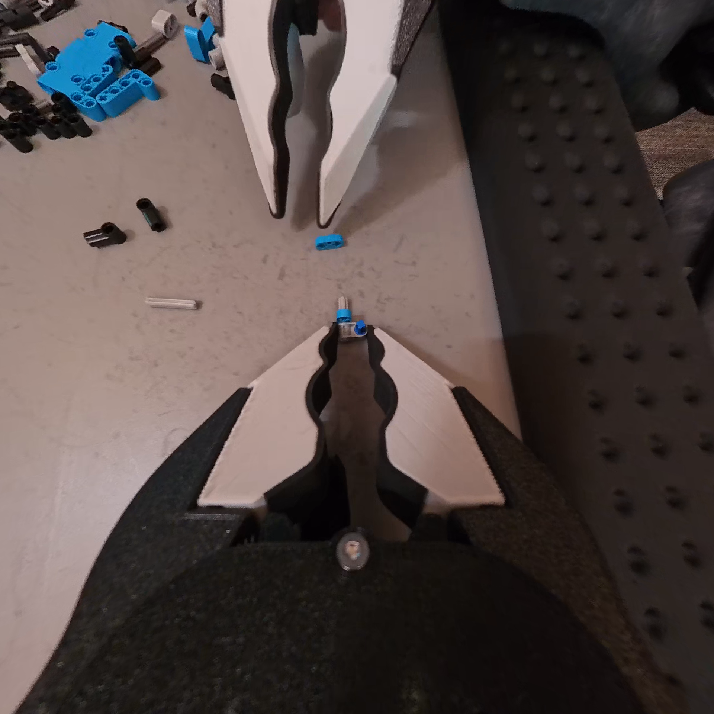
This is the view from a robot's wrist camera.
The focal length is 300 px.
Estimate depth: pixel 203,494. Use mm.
Approx. 64 millimeters
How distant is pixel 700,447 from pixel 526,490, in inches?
Approx. 5.4 inches
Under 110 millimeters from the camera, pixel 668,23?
No
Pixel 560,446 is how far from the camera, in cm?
Approx. 13.5 centimeters
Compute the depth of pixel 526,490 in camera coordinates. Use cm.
Approx. 6.5 centimeters
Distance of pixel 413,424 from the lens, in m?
Approx. 0.082 meters
